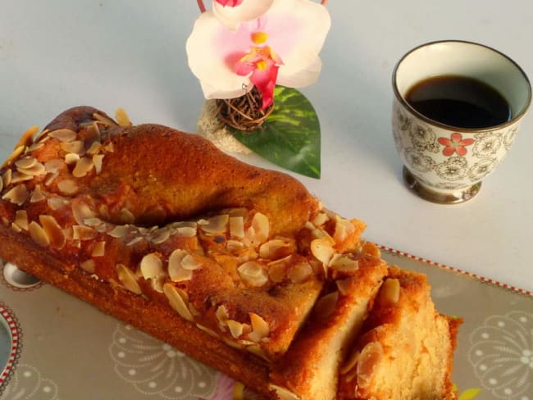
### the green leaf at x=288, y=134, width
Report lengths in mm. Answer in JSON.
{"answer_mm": 43}

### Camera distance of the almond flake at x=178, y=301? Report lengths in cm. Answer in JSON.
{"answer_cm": 49.2}

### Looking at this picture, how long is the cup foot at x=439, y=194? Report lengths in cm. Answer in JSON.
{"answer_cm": 4.0}

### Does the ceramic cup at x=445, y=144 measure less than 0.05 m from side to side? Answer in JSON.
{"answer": false}

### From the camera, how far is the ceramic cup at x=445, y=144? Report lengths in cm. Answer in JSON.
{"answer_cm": 57.2}

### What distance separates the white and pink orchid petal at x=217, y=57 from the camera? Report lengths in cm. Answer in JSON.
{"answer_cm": 58.0}

